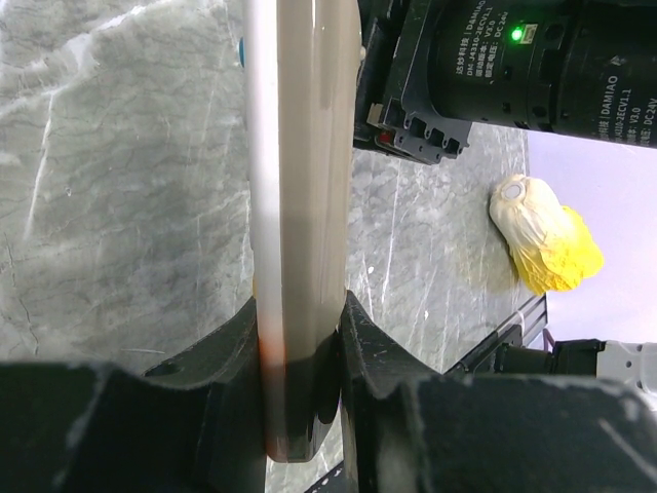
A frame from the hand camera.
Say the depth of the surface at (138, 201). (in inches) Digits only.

7.4

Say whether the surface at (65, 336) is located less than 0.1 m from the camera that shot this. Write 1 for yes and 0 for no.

0

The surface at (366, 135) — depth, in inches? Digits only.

7.7

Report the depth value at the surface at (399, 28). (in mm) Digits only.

183

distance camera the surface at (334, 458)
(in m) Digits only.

0.290

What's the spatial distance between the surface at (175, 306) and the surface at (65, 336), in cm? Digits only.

4.9

